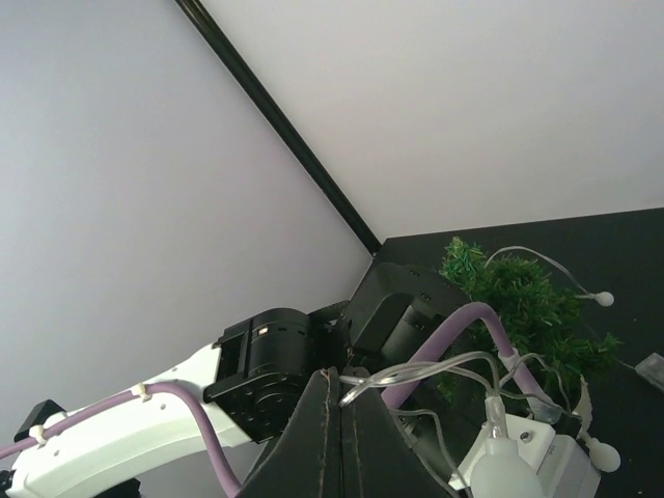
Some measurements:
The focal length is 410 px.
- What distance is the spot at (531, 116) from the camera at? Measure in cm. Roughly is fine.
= 67
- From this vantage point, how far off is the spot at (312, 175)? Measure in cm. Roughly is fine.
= 102
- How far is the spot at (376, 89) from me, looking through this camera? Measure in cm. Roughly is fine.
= 78
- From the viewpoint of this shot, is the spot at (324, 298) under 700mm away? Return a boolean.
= false
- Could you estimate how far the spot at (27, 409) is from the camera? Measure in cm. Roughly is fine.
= 61
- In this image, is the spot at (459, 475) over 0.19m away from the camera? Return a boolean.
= true
